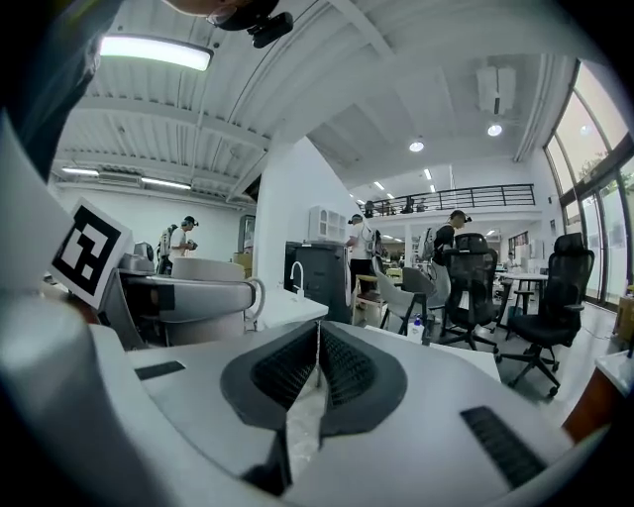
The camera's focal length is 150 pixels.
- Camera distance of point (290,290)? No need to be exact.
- Around 1.85 meters.
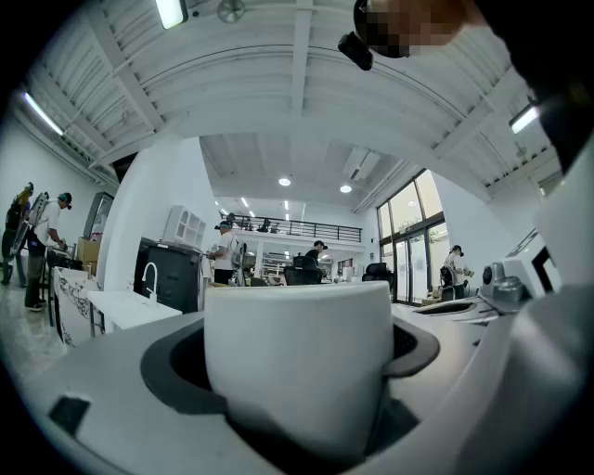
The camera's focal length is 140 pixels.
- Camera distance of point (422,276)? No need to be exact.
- Around 3.27 meters.
